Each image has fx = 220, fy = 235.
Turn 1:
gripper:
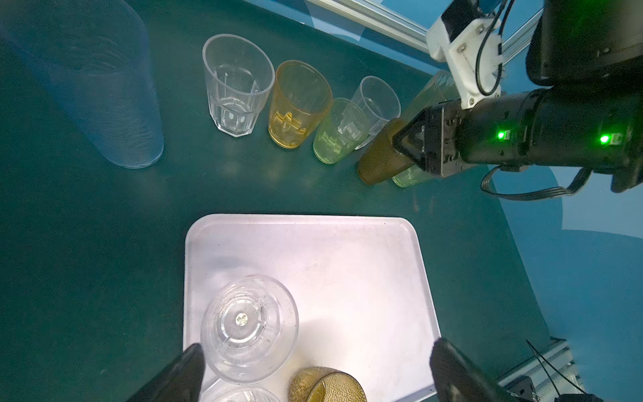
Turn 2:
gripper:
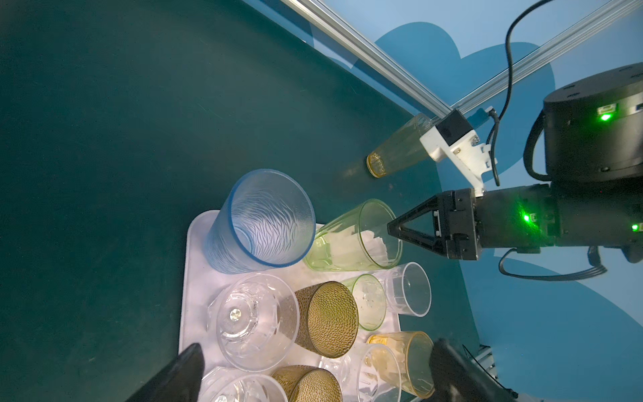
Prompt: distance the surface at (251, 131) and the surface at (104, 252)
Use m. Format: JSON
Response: {"estimate_m": 0.238}

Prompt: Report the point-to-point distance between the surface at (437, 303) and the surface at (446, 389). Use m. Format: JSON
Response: {"estimate_m": 0.567}

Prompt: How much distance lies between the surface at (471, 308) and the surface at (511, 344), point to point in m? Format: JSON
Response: {"estimate_m": 0.119}

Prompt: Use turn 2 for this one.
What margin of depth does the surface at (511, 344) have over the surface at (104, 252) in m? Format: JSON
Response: {"estimate_m": 0.405}

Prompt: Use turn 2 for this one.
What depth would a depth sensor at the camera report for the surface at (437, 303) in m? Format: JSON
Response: {"estimate_m": 0.568}

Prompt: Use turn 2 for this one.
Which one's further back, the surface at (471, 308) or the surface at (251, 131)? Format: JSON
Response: {"estimate": "surface at (471, 308)"}

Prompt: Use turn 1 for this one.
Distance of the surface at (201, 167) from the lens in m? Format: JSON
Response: {"estimate_m": 0.303}

